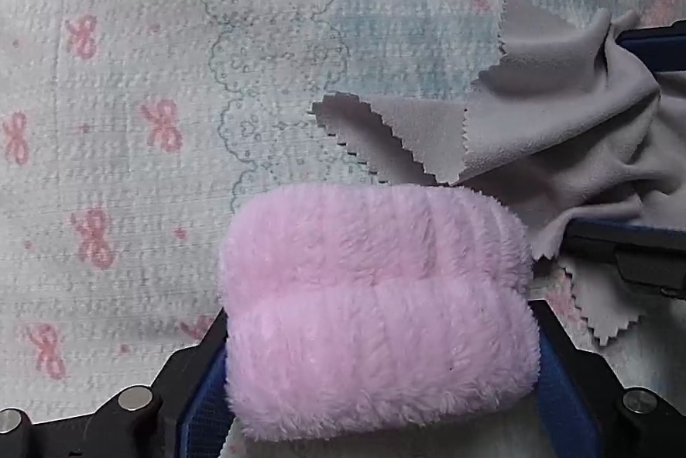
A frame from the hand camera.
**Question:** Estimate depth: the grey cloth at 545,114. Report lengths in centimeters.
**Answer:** about 13.6 centimeters

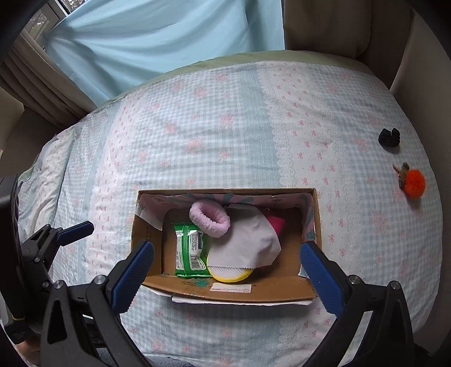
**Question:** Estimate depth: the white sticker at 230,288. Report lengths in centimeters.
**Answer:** about 24.8 centimeters

